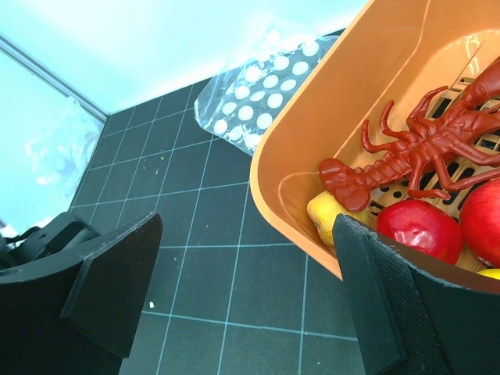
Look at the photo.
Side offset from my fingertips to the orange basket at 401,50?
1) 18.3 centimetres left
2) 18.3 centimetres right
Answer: 2
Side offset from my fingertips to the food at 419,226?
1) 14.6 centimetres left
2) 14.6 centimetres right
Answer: 2
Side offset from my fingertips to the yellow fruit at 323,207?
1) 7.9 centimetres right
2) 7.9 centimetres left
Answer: 1
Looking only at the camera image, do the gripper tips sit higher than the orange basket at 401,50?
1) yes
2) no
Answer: 2
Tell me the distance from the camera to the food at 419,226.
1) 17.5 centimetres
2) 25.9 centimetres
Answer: 2
